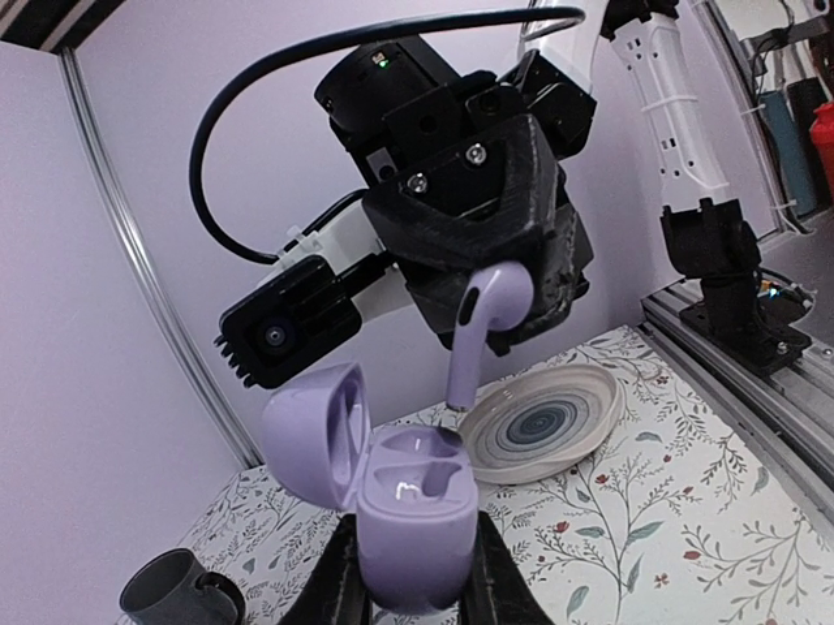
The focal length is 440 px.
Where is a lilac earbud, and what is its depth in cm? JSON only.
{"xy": [497, 302], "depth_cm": 8.5}
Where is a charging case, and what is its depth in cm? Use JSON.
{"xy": [404, 478], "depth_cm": 7.6}
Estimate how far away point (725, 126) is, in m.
0.525
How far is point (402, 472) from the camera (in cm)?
7.8
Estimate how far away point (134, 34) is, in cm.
61.1
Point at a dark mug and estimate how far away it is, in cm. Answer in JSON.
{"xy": [172, 599], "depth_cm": 26.7}
